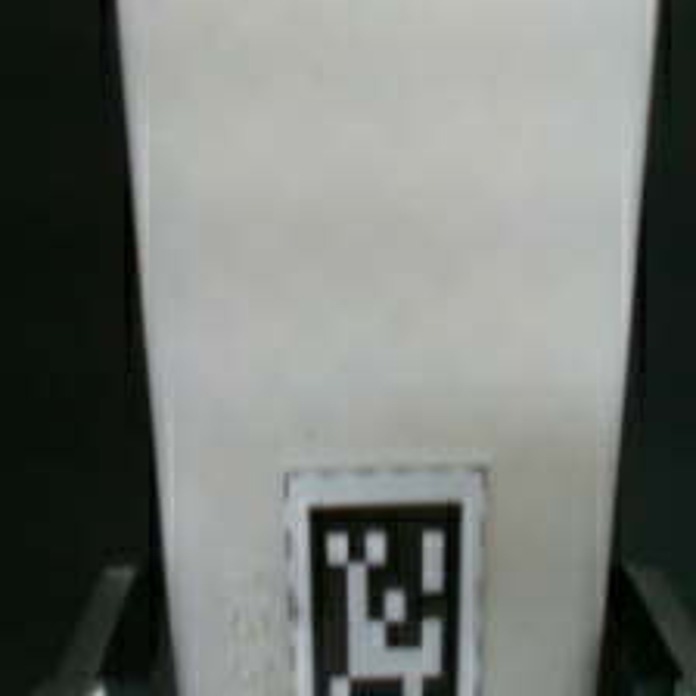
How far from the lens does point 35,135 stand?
20.6 cm

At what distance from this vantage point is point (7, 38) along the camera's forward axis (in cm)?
20.0

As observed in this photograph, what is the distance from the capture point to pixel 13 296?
21.7cm

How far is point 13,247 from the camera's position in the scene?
214mm

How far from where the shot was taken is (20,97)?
0.670ft

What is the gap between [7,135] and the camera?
0.679ft

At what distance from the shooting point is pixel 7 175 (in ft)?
0.688

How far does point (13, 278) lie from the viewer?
0.216m
